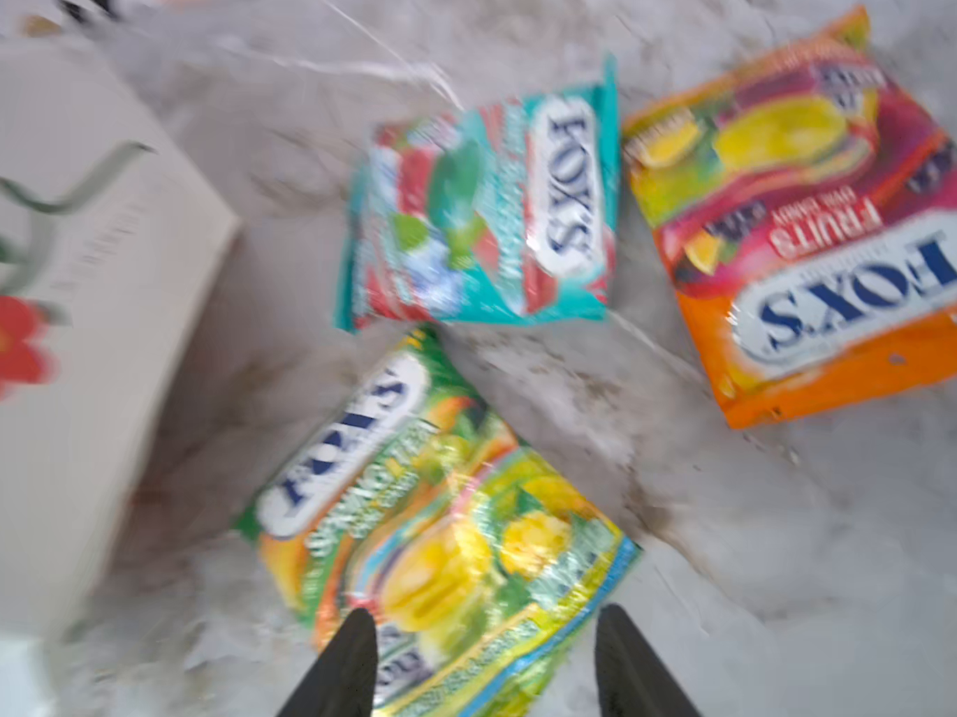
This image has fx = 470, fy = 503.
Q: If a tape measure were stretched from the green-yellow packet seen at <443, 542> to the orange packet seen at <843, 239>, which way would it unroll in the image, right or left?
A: right
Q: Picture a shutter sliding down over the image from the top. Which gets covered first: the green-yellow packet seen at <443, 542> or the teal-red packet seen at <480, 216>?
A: the teal-red packet
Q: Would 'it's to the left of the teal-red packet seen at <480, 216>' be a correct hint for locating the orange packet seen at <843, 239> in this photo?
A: no
